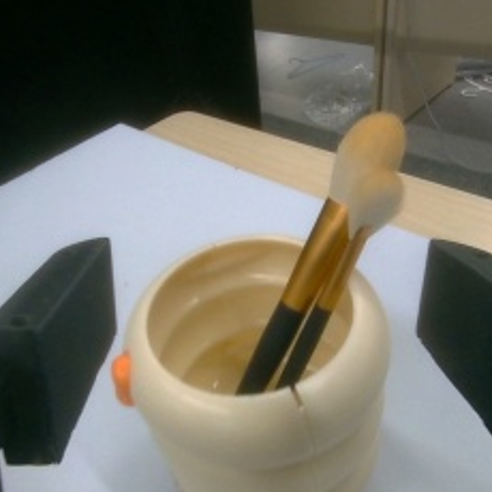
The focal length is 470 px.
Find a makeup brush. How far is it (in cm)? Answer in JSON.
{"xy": [371, 148], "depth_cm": 16.0}
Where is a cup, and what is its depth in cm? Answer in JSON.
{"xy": [285, 439], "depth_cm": 14.7}
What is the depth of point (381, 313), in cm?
17.4
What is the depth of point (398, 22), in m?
1.504
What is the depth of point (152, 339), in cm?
18.5
